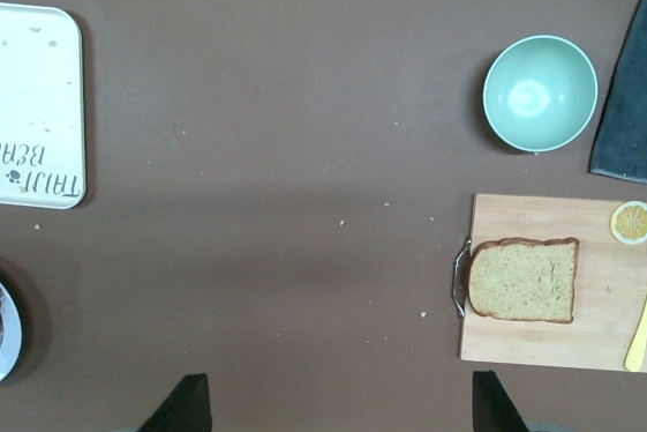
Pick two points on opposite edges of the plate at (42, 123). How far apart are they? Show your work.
Physical span ≈ 26.8 cm
Opposite edges: (42, 7), (42, 207)
Span in the image = 207 - 7 = 200 px
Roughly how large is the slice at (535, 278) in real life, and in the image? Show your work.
Physical span ≈ 14.1 cm
Opposite edges: (470, 275), (573, 280)
Span in the image = sqrt((573 - 470)^2 + (280 - 275)^2) = 103 px
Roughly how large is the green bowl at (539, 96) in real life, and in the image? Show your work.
Physical span ≈ 13.4 cm
Opposite edges: (540, 36), (540, 150)
Span in the image = 150 - 36 = 114 px
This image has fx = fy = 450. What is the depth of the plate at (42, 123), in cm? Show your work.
Depth = focal length * physical span / span in the image = 450 * 26.8 / 200 = 60.3 cm
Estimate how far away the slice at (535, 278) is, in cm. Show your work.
Depth = focal length * physical span / span in the image = 450 * 14.1 / 103 = 61.6 cm
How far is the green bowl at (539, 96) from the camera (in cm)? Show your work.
Depth = focal length * physical span / span in the image = 450 * 13.4 / 114 = 52.9 cm
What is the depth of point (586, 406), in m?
0.640
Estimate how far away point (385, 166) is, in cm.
59.9
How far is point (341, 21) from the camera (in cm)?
56.9
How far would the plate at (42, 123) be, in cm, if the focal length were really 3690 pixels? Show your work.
Depth = focal length * physical span / span in the image = 3690 * 26.8 / 200 = 494.5 cm
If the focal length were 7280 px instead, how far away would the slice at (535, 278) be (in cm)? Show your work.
Depth = focal length * physical span / span in the image = 7280 * 14.1 / 103 = 996.6 cm
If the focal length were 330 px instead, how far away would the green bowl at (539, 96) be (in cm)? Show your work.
Depth = focal length * physical span / span in the image = 330 * 13.4 / 114 = 38.8 cm
